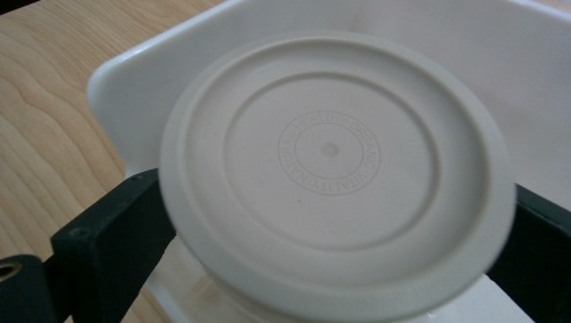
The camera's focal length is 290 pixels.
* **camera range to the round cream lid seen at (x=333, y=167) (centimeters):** 6.9
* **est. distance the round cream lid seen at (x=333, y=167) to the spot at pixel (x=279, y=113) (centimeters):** 2.1
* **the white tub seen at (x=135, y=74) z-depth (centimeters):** 8.4
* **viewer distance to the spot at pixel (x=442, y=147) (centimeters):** 7.0
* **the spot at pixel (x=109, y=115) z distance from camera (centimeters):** 8.4
